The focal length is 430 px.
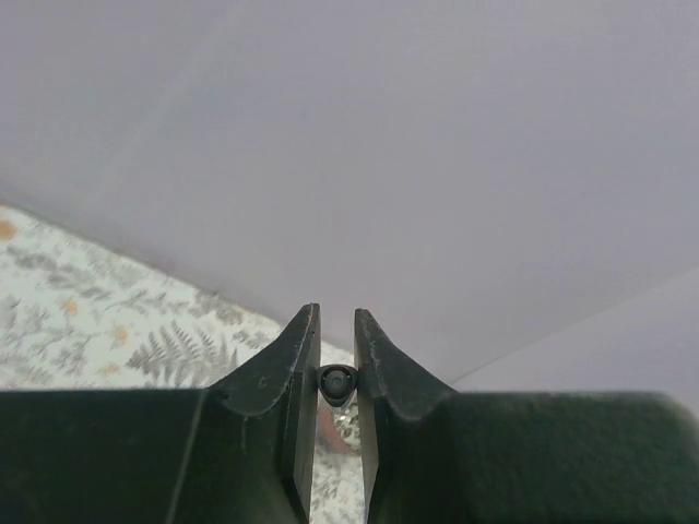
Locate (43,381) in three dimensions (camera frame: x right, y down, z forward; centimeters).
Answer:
(-27.4, 10.6, 38.9)

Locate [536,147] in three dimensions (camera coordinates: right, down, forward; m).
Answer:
(0.238, -0.144, 0.518)

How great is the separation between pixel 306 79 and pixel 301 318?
13.79 inches

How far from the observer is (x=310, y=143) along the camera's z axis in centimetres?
47.3

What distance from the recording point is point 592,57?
0.438m

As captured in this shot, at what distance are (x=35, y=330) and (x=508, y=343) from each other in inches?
31.95

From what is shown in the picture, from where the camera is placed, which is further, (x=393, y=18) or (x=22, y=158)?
(x=22, y=158)

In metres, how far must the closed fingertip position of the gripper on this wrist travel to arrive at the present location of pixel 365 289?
0.536

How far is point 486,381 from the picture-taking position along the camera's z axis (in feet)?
3.072

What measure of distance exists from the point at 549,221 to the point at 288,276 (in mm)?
391

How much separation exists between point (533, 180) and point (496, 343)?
0.427 metres

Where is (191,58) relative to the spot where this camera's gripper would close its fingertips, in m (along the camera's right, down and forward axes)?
(-0.136, -0.208, 0.240)

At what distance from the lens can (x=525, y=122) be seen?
0.489 metres

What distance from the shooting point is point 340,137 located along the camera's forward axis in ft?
1.549

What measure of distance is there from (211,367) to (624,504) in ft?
1.822

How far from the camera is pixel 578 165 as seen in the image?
21.52 inches

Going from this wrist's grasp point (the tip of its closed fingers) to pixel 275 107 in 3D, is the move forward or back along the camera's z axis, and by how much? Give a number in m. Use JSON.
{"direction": "forward", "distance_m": 0.287}

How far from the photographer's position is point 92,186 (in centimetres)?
47.3

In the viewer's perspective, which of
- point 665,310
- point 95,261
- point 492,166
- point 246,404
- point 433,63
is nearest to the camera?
point 246,404

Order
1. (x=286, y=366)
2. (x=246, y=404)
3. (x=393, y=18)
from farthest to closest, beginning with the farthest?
(x=393, y=18) → (x=286, y=366) → (x=246, y=404)

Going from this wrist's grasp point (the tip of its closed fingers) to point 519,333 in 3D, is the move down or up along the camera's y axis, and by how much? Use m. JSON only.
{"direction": "down", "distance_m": 0.119}

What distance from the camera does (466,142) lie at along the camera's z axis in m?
0.500

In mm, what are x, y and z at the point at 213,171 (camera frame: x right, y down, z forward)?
(-144, -106, 483)

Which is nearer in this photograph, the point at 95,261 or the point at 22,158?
the point at 22,158

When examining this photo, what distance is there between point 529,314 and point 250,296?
0.527 m

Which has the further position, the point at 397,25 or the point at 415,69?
the point at 415,69

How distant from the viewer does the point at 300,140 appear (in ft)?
1.534
